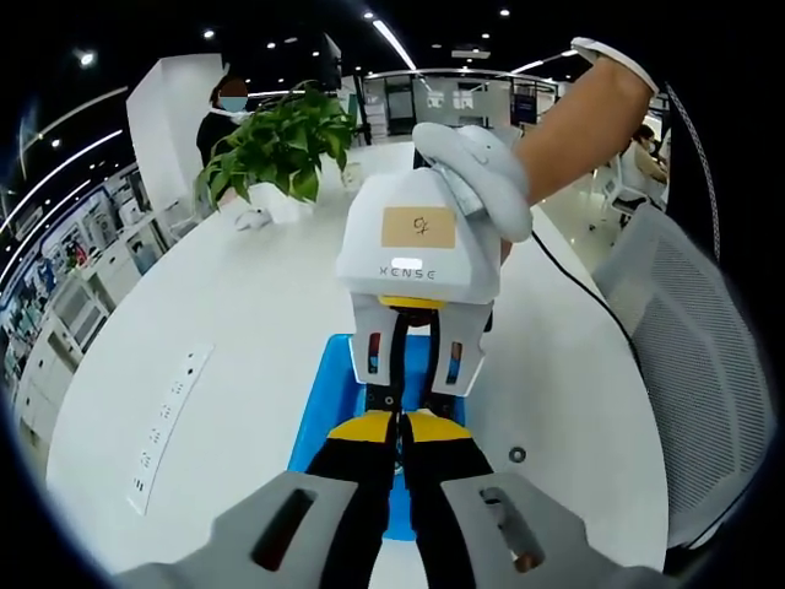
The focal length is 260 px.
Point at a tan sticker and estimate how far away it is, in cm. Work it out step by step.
Position in the image: (407, 226)
Opposite edges: (383, 226), (454, 228)
Size in the image = √((454 − 383)² + (228 − 226)²) = 71 px
Actual size ≈ 2.5 cm
Distance = focal length × actual size ÷ size in the image = 260 × 2.5 ÷ 71 = 9.2 cm
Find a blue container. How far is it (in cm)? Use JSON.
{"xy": [336, 399], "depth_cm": 22.5}
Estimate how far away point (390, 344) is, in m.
0.159
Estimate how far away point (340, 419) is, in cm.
21.8
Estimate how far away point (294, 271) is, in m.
0.423
